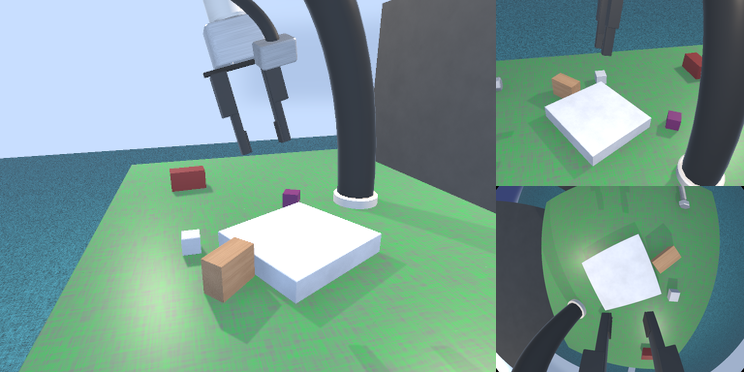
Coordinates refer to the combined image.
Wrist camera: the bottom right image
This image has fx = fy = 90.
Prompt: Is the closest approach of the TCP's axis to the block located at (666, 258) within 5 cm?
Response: Nope

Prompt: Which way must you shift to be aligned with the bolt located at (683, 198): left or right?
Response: Right

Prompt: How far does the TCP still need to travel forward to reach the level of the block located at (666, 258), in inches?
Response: 4.2 in

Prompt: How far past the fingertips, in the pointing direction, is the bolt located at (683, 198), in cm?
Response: 15.3 cm

